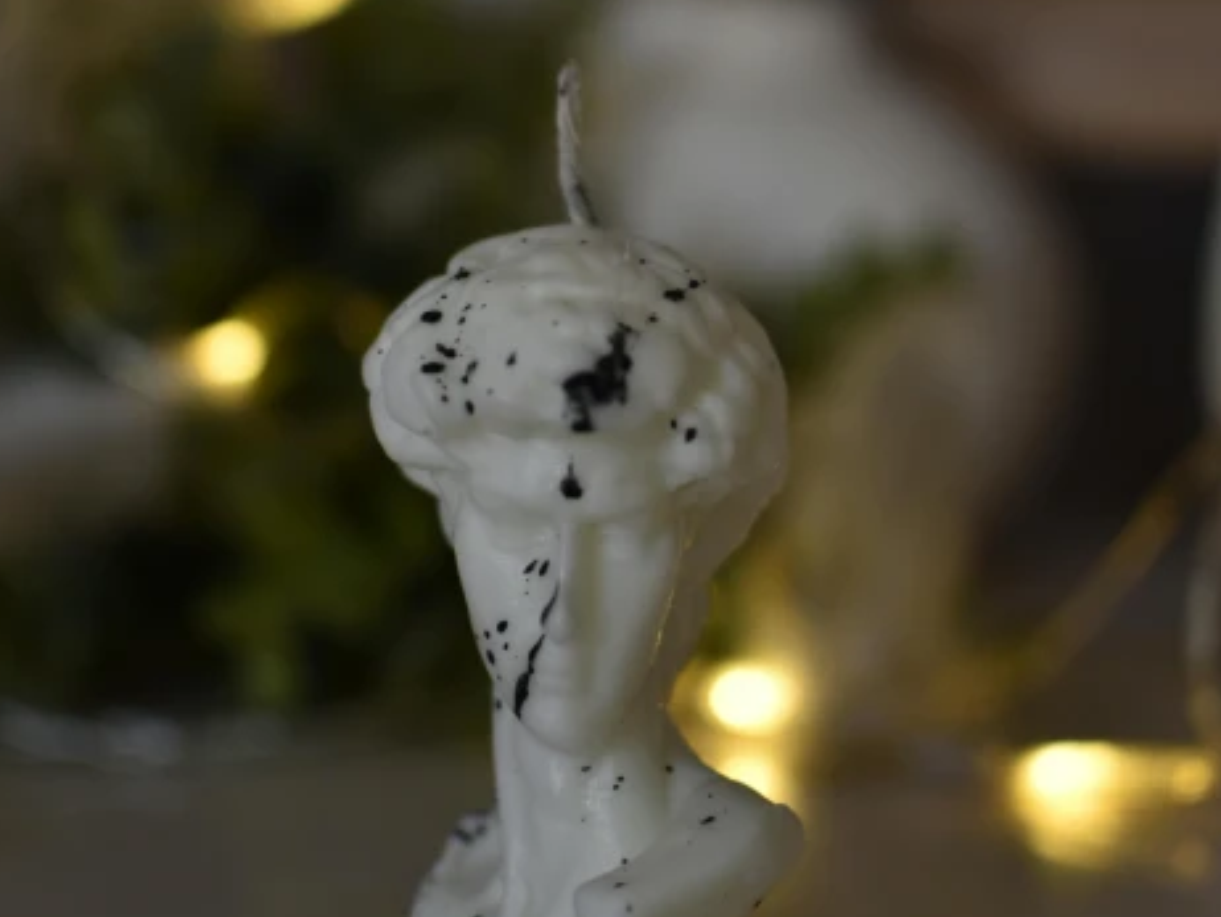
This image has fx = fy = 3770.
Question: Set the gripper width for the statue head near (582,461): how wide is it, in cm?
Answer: 3.7 centimetres.

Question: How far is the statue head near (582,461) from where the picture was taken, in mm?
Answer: 365 millimetres.

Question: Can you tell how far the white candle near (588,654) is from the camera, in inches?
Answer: 14.6 inches.

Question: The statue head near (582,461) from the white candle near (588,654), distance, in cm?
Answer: 2.0 centimetres.

